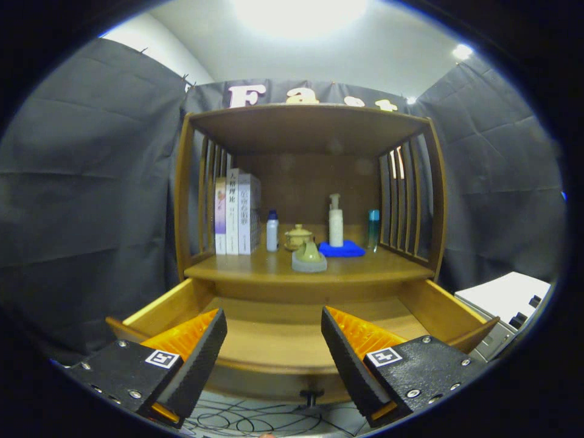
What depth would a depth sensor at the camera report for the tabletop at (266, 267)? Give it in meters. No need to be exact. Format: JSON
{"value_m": 0.41}

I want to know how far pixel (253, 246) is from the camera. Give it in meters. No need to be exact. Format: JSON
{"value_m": 0.57}

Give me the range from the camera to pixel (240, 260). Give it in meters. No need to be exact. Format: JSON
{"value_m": 0.47}

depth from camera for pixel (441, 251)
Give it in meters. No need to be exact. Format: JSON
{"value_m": 0.32}

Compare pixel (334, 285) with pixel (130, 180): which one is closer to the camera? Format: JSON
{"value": "pixel (334, 285)"}

